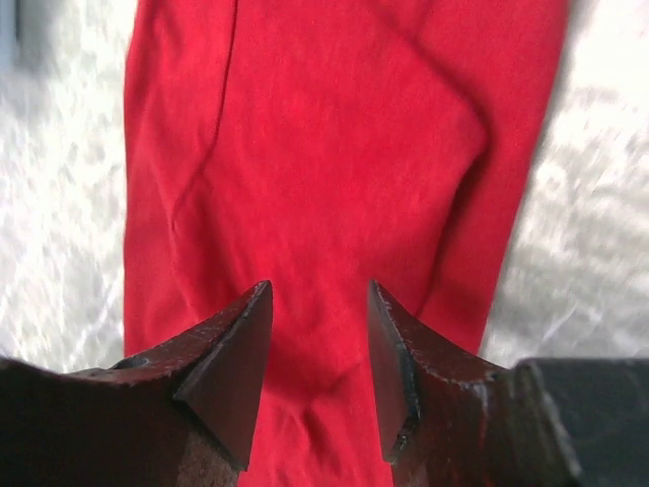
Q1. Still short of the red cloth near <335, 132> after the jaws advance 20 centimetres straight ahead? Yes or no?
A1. No.

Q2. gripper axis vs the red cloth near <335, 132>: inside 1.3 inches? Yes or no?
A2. Yes.

